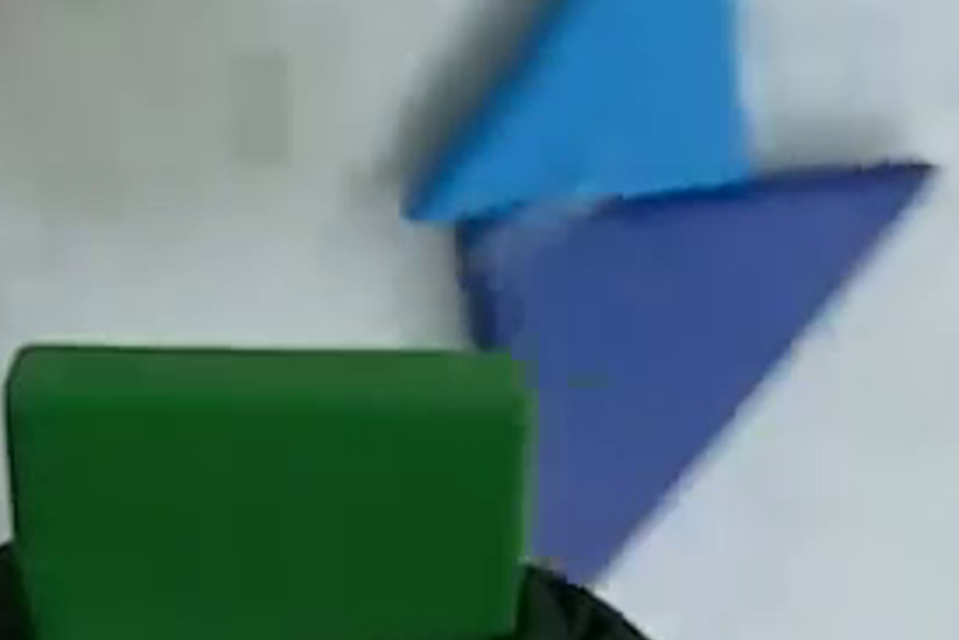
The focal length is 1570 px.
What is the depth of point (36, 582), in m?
0.121
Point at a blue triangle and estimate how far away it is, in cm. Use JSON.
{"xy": [617, 106], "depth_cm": 15.2}
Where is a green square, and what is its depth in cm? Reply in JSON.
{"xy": [267, 543], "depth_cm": 11.9}
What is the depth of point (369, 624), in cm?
12.2
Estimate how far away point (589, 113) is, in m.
0.152
